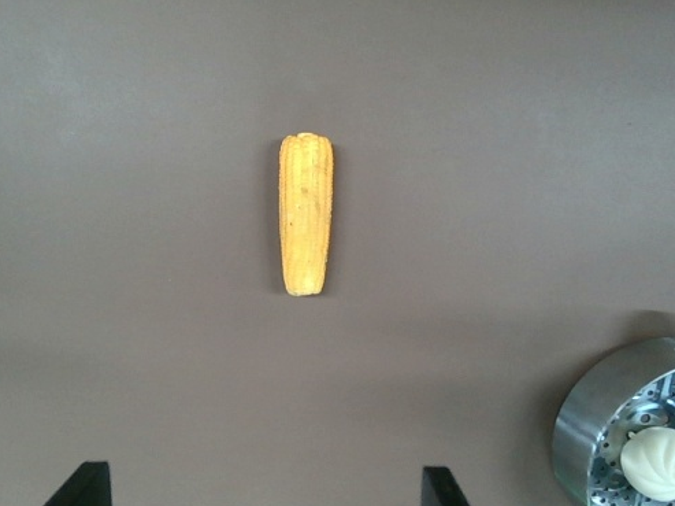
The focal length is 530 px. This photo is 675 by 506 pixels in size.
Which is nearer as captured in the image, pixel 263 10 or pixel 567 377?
pixel 263 10

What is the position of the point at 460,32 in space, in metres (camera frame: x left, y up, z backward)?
(-0.119, 0.214, -0.535)

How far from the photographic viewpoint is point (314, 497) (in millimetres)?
583

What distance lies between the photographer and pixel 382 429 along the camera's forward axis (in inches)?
22.81

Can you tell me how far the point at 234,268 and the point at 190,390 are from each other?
0.467ft

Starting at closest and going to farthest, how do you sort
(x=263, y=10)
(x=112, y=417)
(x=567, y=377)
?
(x=263, y=10) < (x=112, y=417) < (x=567, y=377)

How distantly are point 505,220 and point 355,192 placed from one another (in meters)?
0.16

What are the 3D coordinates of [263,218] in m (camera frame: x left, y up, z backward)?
(0.076, 0.034, -0.541)

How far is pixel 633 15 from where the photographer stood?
0.55 metres

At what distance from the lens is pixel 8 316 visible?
531mm

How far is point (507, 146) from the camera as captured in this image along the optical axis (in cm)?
55.2

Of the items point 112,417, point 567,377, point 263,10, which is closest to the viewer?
point 263,10

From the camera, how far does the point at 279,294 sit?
0.55m

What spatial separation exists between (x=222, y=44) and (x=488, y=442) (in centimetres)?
50.5

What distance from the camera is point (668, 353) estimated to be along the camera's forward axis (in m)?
0.54

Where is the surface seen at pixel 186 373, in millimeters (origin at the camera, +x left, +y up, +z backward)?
(162, -130, -554)

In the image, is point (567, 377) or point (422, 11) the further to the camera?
point (567, 377)

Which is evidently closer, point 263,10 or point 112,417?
point 263,10

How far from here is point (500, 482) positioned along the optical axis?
59.9 centimetres

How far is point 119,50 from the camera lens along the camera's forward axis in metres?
0.51

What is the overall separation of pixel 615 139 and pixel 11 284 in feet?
2.09

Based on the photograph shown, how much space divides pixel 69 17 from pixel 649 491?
2.530 feet

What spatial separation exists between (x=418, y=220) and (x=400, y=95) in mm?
125
